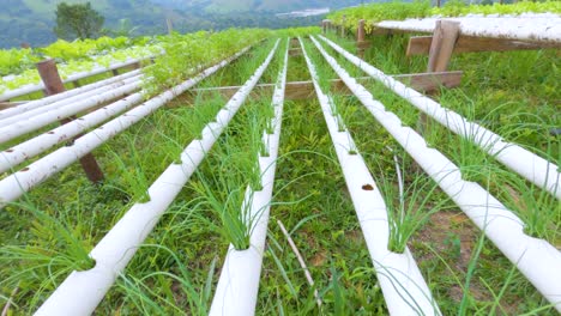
Less than 77 centimetres from the camera: is that where point (354, 257) is?
Answer:
No
When you look at this picture and think about how far things are from the camera, which would you say is nearer, point (478, 201) or the wooden stake @ (59, 87)?
Answer:
Point (478, 201)
Of the wooden frame @ (341, 86) and point (536, 170), which is a longer way from the camera?
Answer:
The wooden frame @ (341, 86)
Give me the range from the camera to point (416, 43). A rough figure will do. Write numbers in words.
Answer:
Two hundred twenty centimetres
Tell me how far it is between the wooden stake @ (59, 87) and the wooden frame @ (341, 86). A rough figure will do. Write numbers in words.
Answer:
One hundred seventy-eight centimetres
